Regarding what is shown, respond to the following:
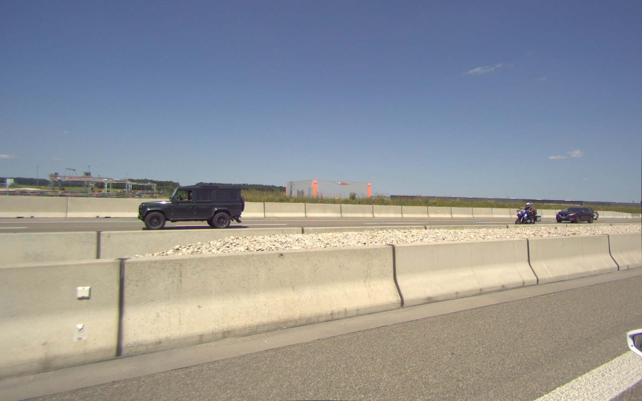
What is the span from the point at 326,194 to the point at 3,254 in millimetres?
28620

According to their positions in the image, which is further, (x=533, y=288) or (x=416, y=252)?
(x=533, y=288)

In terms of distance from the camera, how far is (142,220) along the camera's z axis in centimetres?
1932

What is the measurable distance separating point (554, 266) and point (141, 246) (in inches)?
319

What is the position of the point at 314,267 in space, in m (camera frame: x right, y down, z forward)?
(-0.12, 0.81, 4.29)

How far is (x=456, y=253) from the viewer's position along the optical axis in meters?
5.63

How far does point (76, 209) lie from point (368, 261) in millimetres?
21206

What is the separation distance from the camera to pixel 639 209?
6749 cm

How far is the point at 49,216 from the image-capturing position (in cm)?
1873

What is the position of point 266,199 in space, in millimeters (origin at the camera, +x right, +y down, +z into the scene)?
(-2873, -169, 16553)

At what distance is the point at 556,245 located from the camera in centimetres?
723

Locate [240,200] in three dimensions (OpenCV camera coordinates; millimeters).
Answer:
(-4037, -107, 15963)

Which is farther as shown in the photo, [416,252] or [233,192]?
[233,192]

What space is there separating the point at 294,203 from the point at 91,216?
13405 millimetres

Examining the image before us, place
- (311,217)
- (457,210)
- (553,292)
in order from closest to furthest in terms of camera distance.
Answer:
(553,292) < (311,217) < (457,210)

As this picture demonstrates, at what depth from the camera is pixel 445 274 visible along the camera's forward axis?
18.0ft

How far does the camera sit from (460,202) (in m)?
41.8

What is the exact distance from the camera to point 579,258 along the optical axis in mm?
7578

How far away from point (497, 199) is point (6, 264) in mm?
50599

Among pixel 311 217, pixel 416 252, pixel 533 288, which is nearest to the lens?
pixel 416 252

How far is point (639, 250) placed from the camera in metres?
9.32

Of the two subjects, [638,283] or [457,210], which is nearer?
[638,283]

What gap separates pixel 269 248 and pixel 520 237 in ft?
16.6
